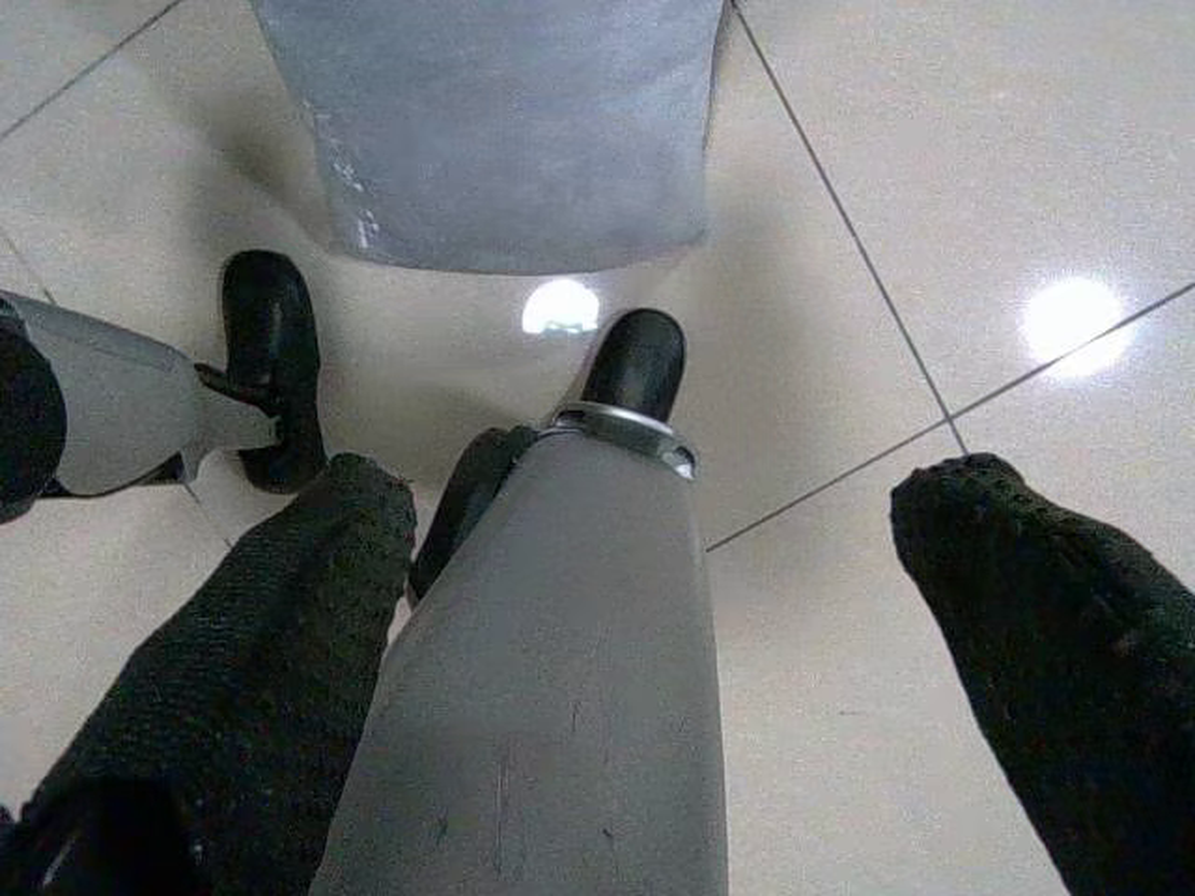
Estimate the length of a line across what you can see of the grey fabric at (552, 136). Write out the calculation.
Physical size ≈ 21.6 cm
Edge pixels: (316, 136), (702, 136)
Size in pixels = 702 − 316 = 386 px
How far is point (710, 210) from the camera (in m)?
0.564
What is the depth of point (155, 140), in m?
0.576
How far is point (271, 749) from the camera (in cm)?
6.5
